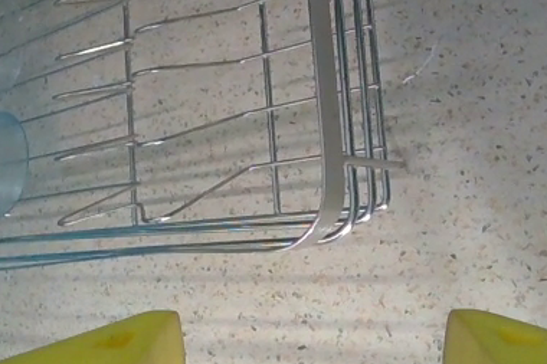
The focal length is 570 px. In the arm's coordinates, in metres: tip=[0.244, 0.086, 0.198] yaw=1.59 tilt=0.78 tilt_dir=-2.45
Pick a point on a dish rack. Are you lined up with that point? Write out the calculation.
Dish rack: pixel (195, 98)
Spot straight below the gripper: (534, 249)
Error right in the image ≈ -0.203 m
Error up in the image ≈ 0.090 m
Image right, in the arm's axes = (cos(yaw), sin(yaw)) = (cos(1.59), sin(1.59)) = (-0.019, 1.000)
Image up, in the arm's axes = (-sin(yaw), cos(yaw)) = (-1.000, -0.019)
Move = error right × image right + error up × image up = -0.203 × (-0.019, 1.000) + 0.090 × (-1.000, -0.019) = (-0.086, -0.205) m
Goal = tip + move = (0.244, 0.086) + (-0.086, -0.205) = (0.158, -0.119) m
Distance to move = √((-0.086)² + (-0.205)²) = 0.222 m
Lined up (within 0.02 m)? 0.222 ≥ 0.02, so no
